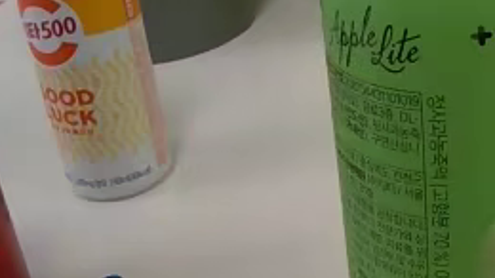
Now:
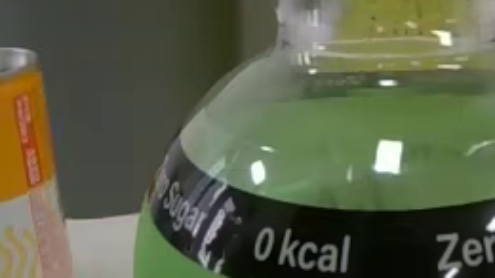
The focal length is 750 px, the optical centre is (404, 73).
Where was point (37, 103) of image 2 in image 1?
out of view
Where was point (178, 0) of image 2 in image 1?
out of view
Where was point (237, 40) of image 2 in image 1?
out of view
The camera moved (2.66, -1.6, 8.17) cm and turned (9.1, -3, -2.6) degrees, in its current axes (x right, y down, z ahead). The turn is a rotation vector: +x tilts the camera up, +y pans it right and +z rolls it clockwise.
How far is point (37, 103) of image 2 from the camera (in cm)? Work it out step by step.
In image 1: out of view, so can't triangulate
Depth by eye: about 27.2 cm
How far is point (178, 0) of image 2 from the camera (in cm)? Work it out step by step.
In image 1: out of view, so can't triangulate
Depth by eye: about 43.0 cm
